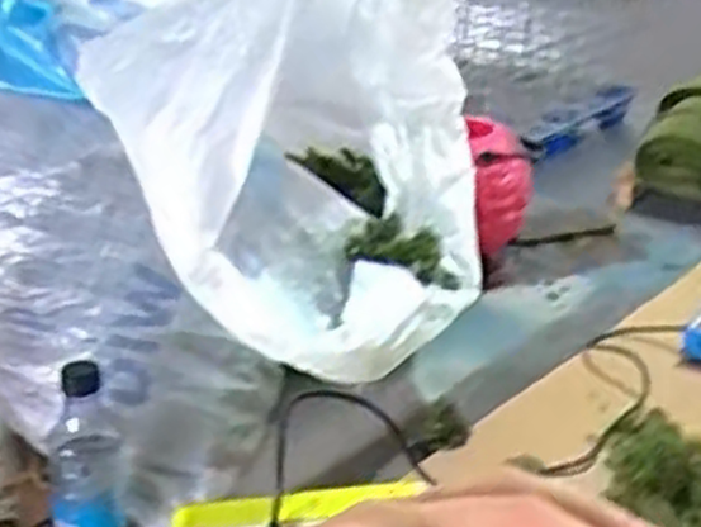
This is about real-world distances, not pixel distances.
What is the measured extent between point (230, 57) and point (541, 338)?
62.0cm

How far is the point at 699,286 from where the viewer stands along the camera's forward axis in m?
1.318

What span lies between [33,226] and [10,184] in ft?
0.136

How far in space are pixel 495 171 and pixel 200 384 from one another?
56.1 centimetres

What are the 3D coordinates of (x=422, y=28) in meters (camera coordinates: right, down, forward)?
(0.081, -0.263, 1.130)

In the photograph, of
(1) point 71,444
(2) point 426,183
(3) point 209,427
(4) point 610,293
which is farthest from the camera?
(4) point 610,293

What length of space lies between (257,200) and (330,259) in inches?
4.86

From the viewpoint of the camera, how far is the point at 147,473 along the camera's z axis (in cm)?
88.8

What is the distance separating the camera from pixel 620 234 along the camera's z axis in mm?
1540

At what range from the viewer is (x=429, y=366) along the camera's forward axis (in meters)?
1.148

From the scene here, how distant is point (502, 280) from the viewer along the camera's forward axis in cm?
134.5

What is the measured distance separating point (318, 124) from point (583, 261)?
0.431 meters

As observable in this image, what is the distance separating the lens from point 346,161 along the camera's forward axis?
135.8 centimetres

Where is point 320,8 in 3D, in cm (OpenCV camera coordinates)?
(-3.4, -28.3, 112.1)

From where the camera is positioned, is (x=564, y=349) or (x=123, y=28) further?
(x=564, y=349)

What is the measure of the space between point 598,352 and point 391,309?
345 mm

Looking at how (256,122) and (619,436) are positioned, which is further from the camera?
(619,436)

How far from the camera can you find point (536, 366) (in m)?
1.185

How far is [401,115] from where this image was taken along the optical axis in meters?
1.120

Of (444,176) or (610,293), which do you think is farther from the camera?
(610,293)

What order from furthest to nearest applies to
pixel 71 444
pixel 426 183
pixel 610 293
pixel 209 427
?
pixel 610 293 > pixel 426 183 > pixel 209 427 > pixel 71 444

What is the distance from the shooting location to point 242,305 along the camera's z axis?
0.764 meters

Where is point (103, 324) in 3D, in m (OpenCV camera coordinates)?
(-0.218, 0.054, 0.904)
